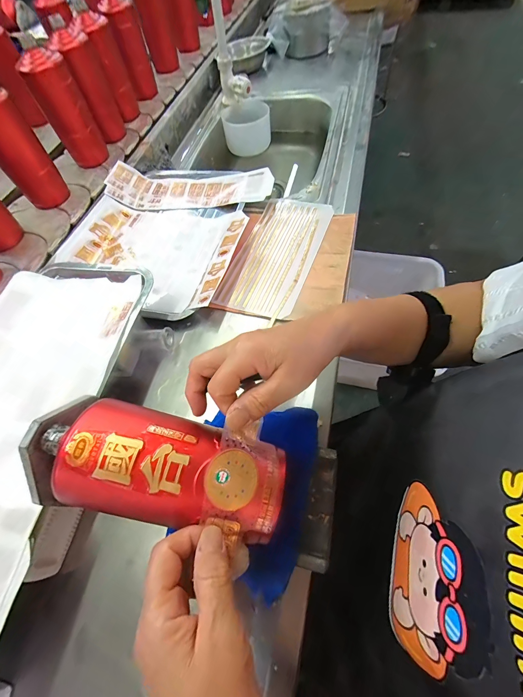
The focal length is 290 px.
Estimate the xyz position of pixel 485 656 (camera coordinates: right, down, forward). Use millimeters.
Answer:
(126, 173, 163)

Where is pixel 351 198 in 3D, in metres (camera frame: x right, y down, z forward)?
(0.157, -0.260, 0.504)

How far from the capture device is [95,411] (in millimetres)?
235

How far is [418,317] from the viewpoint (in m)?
0.271

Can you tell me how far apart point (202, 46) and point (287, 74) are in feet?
0.977

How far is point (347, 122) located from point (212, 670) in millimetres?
864

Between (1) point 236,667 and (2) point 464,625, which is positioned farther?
(2) point 464,625

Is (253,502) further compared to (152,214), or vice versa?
(152,214)

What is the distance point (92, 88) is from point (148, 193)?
0.780 feet

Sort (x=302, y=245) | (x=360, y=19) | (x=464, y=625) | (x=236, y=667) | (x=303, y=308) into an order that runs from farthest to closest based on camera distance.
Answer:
(x=360, y=19) > (x=302, y=245) > (x=303, y=308) > (x=464, y=625) > (x=236, y=667)

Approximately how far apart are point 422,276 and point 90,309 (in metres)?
0.991

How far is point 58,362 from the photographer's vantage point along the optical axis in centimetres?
37.5

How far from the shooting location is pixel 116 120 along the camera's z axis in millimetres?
661

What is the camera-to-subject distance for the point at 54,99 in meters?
0.526

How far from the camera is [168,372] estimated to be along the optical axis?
39.9 cm

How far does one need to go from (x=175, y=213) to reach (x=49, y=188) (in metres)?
0.240

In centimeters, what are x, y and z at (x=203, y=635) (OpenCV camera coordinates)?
(-3.1, 15.3, 15.5)

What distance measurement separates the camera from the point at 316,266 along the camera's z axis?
44.7cm

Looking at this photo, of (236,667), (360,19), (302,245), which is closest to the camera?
(236,667)

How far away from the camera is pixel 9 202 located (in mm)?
597

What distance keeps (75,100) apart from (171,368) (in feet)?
1.790

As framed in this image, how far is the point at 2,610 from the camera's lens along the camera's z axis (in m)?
0.238
